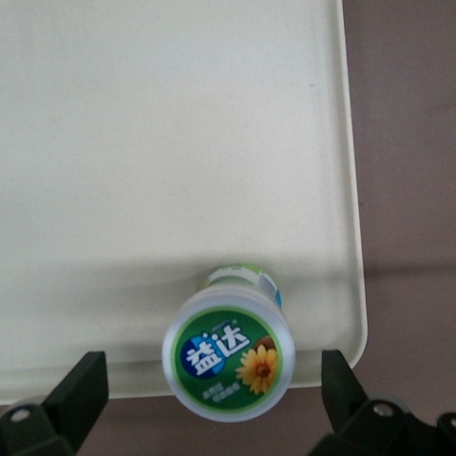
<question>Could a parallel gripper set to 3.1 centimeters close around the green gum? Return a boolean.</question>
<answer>false</answer>
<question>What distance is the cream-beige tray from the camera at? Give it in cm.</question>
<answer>22.6</answer>
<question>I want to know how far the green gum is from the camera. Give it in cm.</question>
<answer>15.0</answer>
